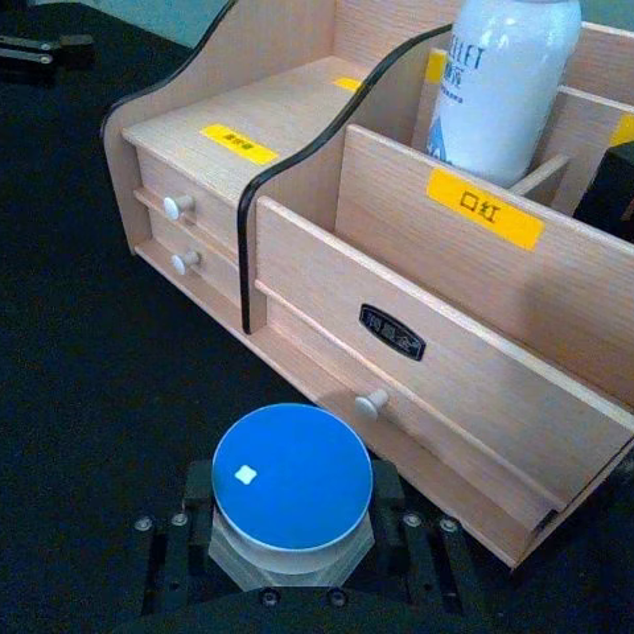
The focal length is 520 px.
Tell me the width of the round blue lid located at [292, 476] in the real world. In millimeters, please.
47 mm.

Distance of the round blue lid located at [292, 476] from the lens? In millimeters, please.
153 mm.

